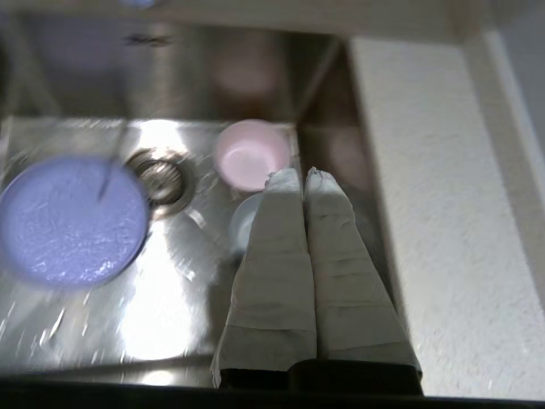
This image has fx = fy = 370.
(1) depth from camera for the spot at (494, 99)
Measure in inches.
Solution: 18.8 in.
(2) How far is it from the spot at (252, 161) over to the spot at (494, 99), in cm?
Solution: 35.7 cm.
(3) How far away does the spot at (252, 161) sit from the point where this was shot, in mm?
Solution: 620 mm.
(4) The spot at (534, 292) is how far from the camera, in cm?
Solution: 39.4 cm.
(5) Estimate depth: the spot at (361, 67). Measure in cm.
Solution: 46.3 cm.
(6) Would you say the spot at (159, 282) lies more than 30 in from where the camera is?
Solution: No.
